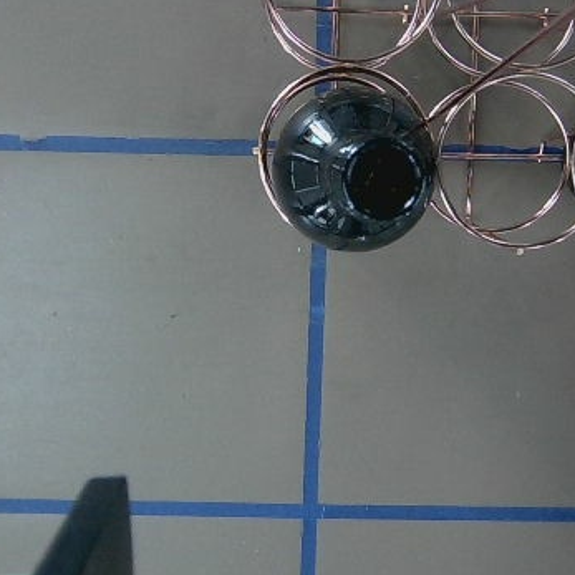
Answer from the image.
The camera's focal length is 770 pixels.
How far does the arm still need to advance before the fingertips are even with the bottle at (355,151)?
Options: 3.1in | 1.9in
3.1in
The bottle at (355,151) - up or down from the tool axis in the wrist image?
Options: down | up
up
